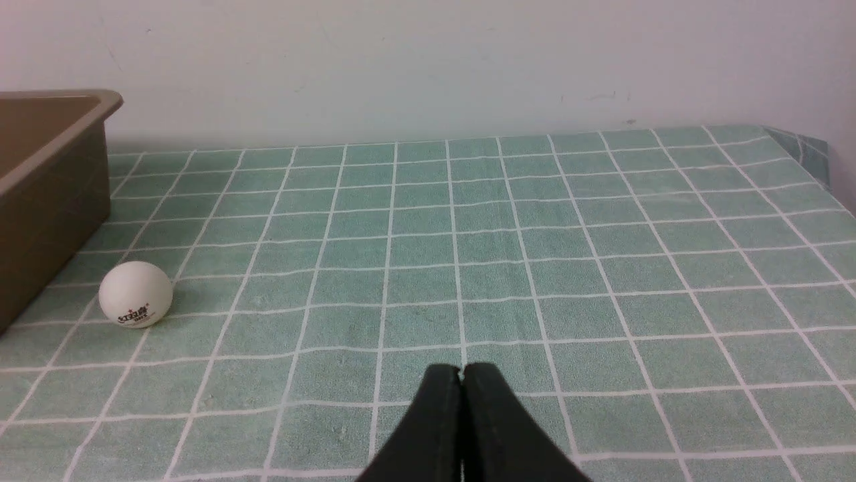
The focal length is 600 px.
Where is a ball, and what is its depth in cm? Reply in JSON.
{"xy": [136, 294], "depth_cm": 34.9}
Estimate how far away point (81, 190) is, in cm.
43.1
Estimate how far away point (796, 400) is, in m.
0.30
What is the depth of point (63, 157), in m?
0.38
